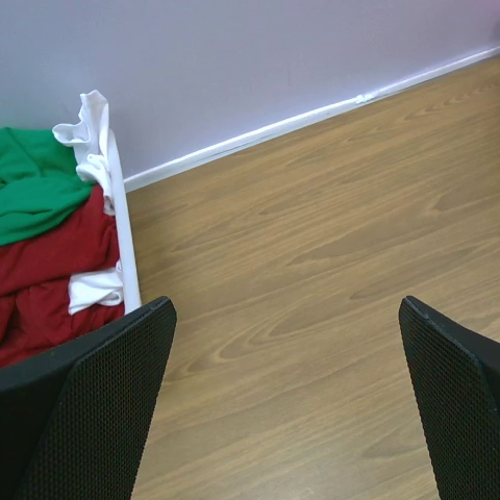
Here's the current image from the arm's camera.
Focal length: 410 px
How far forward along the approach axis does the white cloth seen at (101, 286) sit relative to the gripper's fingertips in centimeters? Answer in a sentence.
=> In the pointing direction, the distance still to close between the jaws and the white cloth seen at (101, 286) is 17.6 cm.
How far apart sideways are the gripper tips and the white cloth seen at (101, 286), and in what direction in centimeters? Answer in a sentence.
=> The TCP must translate sideways to align with the white cloth seen at (101, 286), by 21.2 cm to the left.
